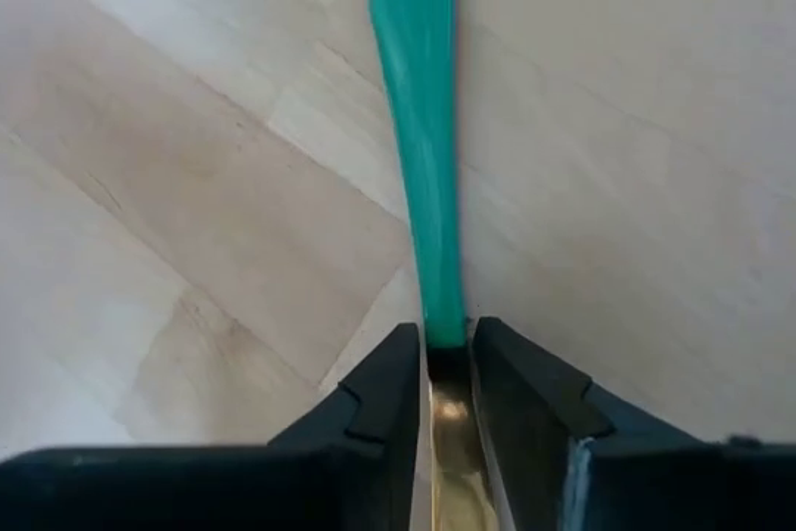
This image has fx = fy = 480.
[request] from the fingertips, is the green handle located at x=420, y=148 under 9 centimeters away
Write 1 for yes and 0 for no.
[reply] 1
